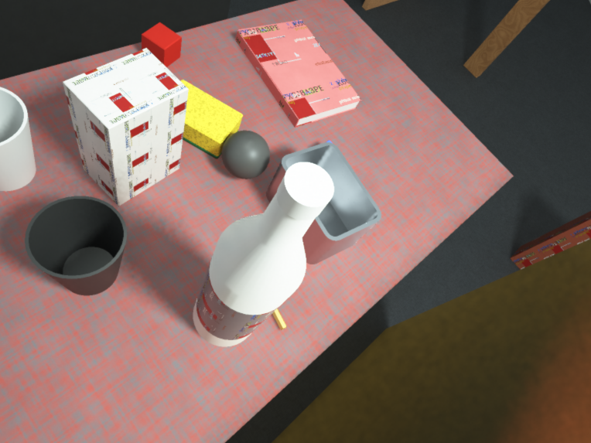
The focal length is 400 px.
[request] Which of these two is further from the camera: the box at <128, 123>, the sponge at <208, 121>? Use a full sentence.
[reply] Of the box at <128, 123> and the sponge at <208, 121>, the more remote from the camera is the sponge.
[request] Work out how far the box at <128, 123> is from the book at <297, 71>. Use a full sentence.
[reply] The box at <128, 123> and the book at <297, 71> sit about 37.2 centimeters from each other.
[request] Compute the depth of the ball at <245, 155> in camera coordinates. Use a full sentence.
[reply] From the look of it, the ball at <245, 155> is 52.6 centimeters from the camera.
